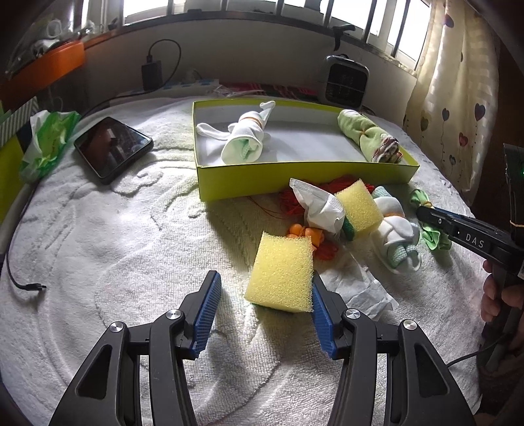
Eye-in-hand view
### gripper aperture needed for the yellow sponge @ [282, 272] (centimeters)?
3.3cm

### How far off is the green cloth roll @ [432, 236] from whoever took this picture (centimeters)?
16.4cm

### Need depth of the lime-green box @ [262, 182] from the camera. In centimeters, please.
15.7cm

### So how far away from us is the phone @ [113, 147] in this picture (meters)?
0.180m

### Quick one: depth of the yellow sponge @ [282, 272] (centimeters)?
10.5cm

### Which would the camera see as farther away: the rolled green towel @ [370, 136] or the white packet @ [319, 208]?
the rolled green towel

